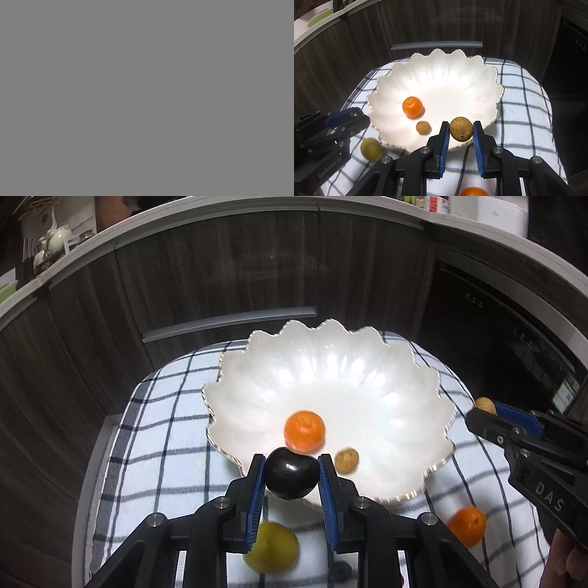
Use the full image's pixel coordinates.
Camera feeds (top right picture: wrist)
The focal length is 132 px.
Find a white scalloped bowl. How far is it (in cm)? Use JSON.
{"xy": [451, 74], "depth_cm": 35.4}
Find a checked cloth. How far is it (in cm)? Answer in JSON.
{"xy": [523, 104], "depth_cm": 27.9}
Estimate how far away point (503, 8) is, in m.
0.519
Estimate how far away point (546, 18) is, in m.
0.493
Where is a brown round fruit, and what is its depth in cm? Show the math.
Pixel: (460, 128)
Endpoints: (461, 116), (461, 142)
Size in the image = 142 − 116 = 26 px
Actual size ≈ 2.2 cm
Depth = focal length × actual size ÷ size in the image = 132 × 2.2 ÷ 26 = 11.2 cm
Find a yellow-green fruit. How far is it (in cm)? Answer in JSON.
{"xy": [371, 149], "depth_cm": 17.6}
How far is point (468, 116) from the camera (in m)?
0.262
